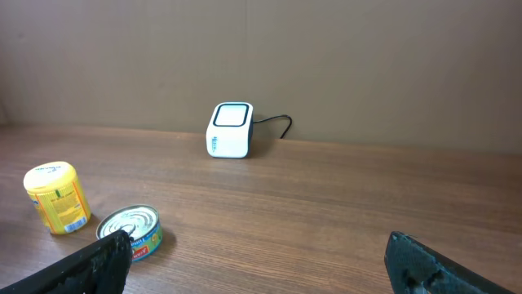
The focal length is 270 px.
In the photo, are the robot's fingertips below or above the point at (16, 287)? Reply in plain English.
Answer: The robot's fingertips appear above the point at (16, 287) in the photo.
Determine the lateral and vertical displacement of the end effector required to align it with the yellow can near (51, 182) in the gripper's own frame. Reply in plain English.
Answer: Move 10.5 inches left and 4.4 inches down.
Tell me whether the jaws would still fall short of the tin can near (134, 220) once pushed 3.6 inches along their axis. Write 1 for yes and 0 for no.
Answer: 1
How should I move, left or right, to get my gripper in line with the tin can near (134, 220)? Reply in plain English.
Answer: Should be left.
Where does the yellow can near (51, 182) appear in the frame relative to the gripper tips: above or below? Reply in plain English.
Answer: The yellow can near (51, 182) appears above the gripper tips in the frame.
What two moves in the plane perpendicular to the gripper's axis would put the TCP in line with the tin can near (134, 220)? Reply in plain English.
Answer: You'd move 6.3 inches left and 6.2 inches down.
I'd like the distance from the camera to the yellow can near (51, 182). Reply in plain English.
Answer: I'd estimate 13.2 inches.
